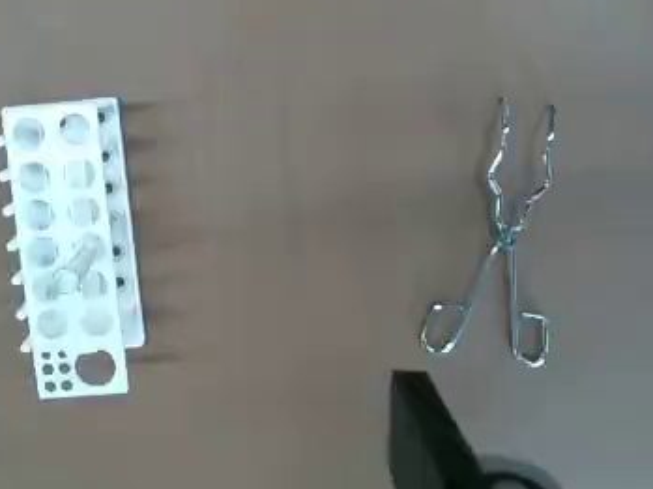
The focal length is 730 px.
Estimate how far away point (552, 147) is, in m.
0.61
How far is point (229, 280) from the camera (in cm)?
63.7
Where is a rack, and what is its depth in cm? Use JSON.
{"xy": [70, 248], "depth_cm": 54.0}
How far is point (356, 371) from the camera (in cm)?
64.3
